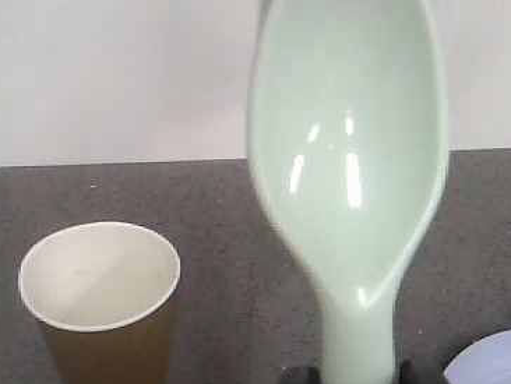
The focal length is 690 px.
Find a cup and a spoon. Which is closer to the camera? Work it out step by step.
Cup: pixel (98, 281), depth ≈ 46.3 cm
Spoon: pixel (346, 112), depth ≈ 12.7 cm
Comparison: 12.7 < 46.3
Closer to the camera: spoon
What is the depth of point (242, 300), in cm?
58.0
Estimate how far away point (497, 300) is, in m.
0.622
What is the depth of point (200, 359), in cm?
52.9
